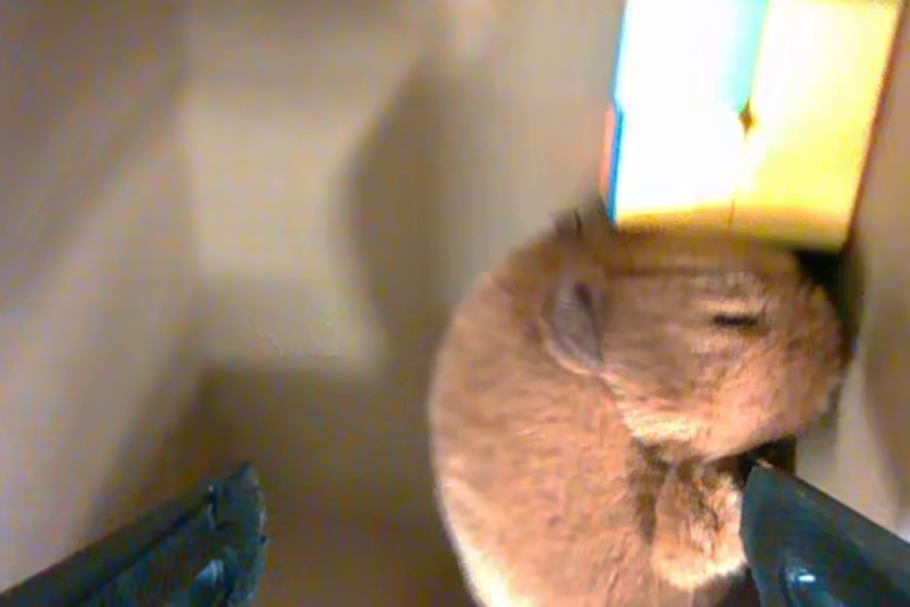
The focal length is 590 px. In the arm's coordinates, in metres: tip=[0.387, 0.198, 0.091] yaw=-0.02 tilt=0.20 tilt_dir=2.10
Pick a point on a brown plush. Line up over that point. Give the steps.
Brown plush: pixel (639, 354)
Going straight down, the gripper lands at: (525, 412)
Offset right in the picture ≈ 0.022 m
Offset up in the picture ≈ 0.014 m
Picture right, in the arm's axes = (cos(yaw), sin(yaw)) = (cos(-0.02), sin(-0.02)) = (1.000, -0.020)
Picture up, in the arm's axes = (-sin(yaw), cos(yaw)) = (0.020, 1.000)
Move = offset right × picture right + offset up × picture up = 0.022 × (1.000, -0.020) + 0.014 × (0.020, 1.000) = (0.022, 0.014) m
Goal = tip + move = (0.387, 0.198) + (0.022, 0.014) = (0.409, 0.212) m
Length of the move = √(0.022² + 0.014²) = 0.026 m
Lined up to begin with (within 0.02 m)? 0.026 ≥ 0.02, so no
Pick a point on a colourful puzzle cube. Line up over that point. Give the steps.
Colourful puzzle cube: pixel (754, 53)
Going straight down, the gripper lands at: (525, 412)
Offset right in the picture ≈ 0.043 m
Offset up in the picture ≈ 0.071 m
Picture right, in the arm's axes = (cos(yaw), sin(yaw)) = (cos(-0.02), sin(-0.02)) = (1.000, -0.020)
Picture up, in the arm's axes = (-sin(yaw), cos(yaw)) = (0.020, 1.000)
Move = offset right × picture right + offset up × picture up = 0.043 × (1.000, -0.020) + 0.071 × (0.020, 1.000) = (0.044, 0.070) m
Goal = tip + move = (0.387, 0.198) + (0.044, 0.070) = (0.431, 0.268) m
Length of the move = √(0.044² + 0.070²) = 0.083 m
Lined up to begin with (within 0.02 m)? 0.083 ≥ 0.02, so no
